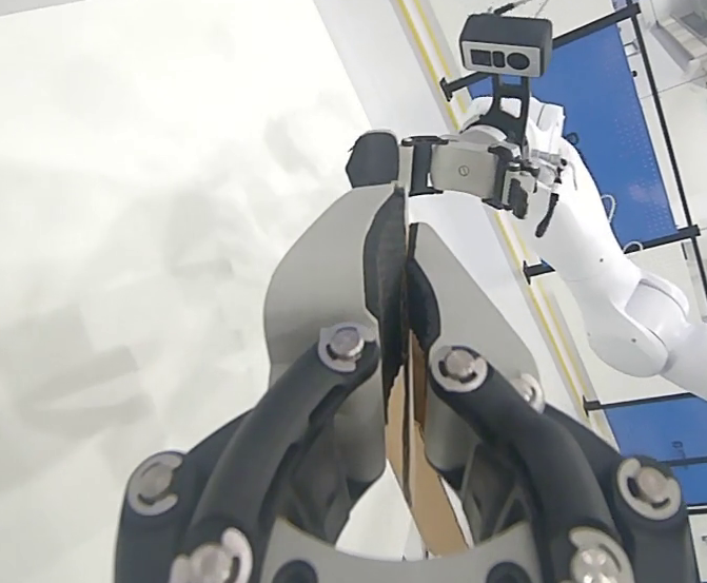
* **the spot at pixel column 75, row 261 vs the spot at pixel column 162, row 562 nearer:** spot at pixel column 162, row 562
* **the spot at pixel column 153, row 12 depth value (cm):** 39.8
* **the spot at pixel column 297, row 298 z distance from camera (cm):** 10.5
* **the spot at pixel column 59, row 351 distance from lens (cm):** 30.5
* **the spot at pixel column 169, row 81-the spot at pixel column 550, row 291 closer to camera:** spot at pixel column 169, row 81
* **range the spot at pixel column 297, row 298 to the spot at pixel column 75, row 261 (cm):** 26.7
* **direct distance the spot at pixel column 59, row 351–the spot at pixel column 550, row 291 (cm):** 366.1
